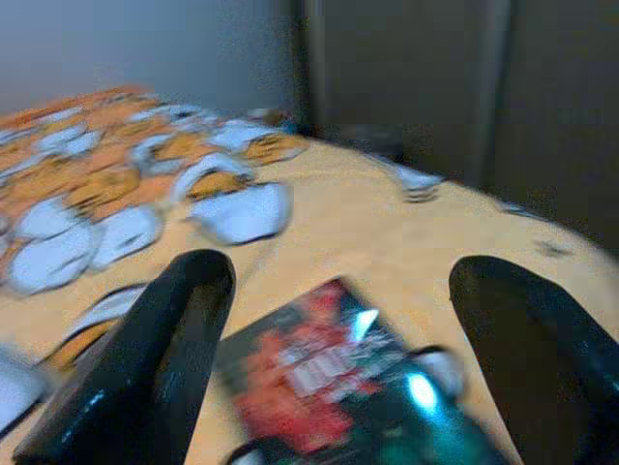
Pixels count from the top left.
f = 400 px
Operator: Depth to the spot at pixel [456, 288], please. Give it in inches.
Robot: Roughly 4.1 in.
Operator: Out of the book at pixel [338, 388] and the spot at pixel [258, 328], which is closer in?
Robot: That's the book at pixel [338, 388].
Operator: Estimate the distance from the camera to the spot at pixel [429, 283]. Give it in inches.
Robot: That's 13.5 in.
Operator: is the spot at pixel [385, 297] nearer to camera compared to the spot at pixel [164, 248]
(yes/no)
Robot: Yes
Operator: Tell me how far into the scene the spot at pixel [218, 120] sits, measured from the camera. Give it in inches.
Robot: 31.3 in from the camera.
Operator: Give me the range from the camera to the spot at pixel [474, 296]. Give it in inches.
Robot: About 3.7 in.
Operator: How far is the book at pixel [338, 388] away from the spot at pixel [385, 297]? Give it in inches.
Robot: About 3.6 in apart.
